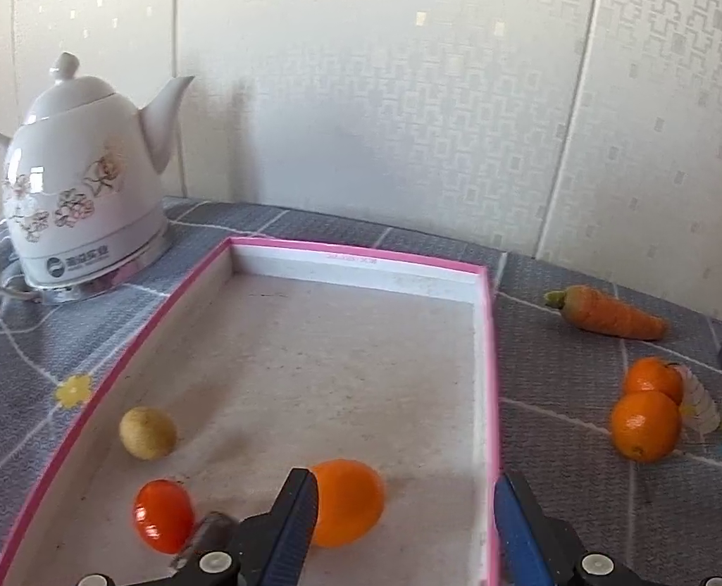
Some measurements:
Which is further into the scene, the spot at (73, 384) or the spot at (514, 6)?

The spot at (514, 6)

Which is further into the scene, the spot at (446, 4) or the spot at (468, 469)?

The spot at (446, 4)

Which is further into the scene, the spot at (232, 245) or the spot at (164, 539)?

The spot at (232, 245)

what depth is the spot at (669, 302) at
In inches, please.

Roughly 13 inches

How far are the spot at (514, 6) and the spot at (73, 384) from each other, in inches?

Roughly 16 inches

